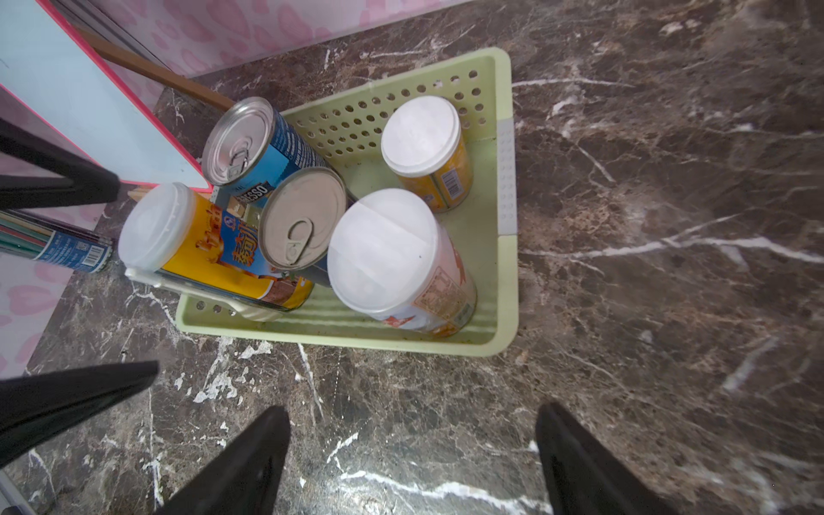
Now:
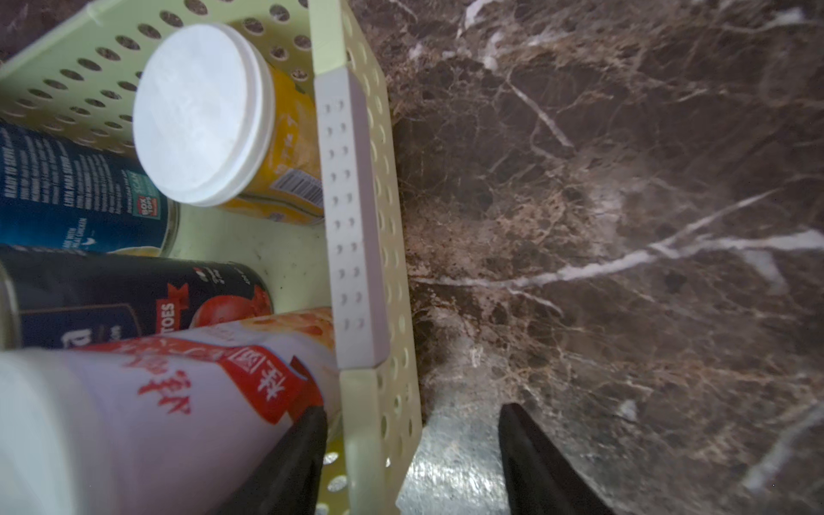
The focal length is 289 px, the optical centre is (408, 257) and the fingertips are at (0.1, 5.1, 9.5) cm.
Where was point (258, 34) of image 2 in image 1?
[459, 100]
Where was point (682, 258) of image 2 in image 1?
[682, 247]
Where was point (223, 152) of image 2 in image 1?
[435, 150]
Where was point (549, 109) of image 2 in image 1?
[601, 161]
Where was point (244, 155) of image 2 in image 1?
[445, 153]
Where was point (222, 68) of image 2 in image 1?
[440, 114]
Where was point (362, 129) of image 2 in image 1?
[514, 144]
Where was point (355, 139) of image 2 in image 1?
[514, 146]
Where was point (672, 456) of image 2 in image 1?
[676, 367]
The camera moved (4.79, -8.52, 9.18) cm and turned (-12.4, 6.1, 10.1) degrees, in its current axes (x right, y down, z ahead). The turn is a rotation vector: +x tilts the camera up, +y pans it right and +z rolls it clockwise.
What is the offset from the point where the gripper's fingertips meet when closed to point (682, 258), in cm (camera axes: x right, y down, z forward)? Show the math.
Same point in image 1: (682, 247)
Lens distortion: small
Without the rotation = (682, 247) rotated by (12.4, -6.1, -10.1) degrees = (629, 143)
Parallax in y = 143 - 258 = -115 px
Pixels from centre = 143 - 257 = -114 px
Depth = (focal length · move down - pixels from centre · move ahead) / parallax = (289 · (-8.52) - (-114) · 9.18) / (-115) = (-2462.28 - (-1046.52)) / (-115) = -1415.76 / (-115) = 12.3 cm
Right of the camera = (x - centre x) · depth / focal length = (682 - 408) · 12.3 / 289 = 11.7 cm
Down from the camera = (y - centre y) · depth / focal length = (258 - 257) · 12.3 / 289 = 0.0 cm
From the fingertips = (right, down, depth) - fingertips = (11.7, 0.0, 12.3) - (0.1, 5.1, 9.5) = (11.6, -5.1, 2.8) cm
If I closed now, would that point be between the fingertips? no
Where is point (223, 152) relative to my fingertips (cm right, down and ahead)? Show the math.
Same point in image 1: (435, 150)
Lens distortion: small
Without the rotation = (435, 150) rotated by (12.4, -6.1, -10.1) degrees = (378, 71)
Parallax in x = 378 - 223 = 155 px
Pixels from centre = 378 - 408 = -30 px
Depth = (focal length · move right - pixels from centre · move ahead) / parallax = (289 · 4.79 - (-30) · 9.18) / 155 = (1384.31 - (-275.4)) / 155 = 1659.71 / 155 = 10.7 cm
Right of the camera ≈ -6.9 cm
Down from the camera ≈ -3.7 cm
From the fingertips = (right, down, depth) - fingertips = (-6.9, -3.7, 10.7) - (0.1, 5.1, 9.5) = (-7.0, -8.8, 1.2) cm
If I closed now, would that point be between the fingertips? no
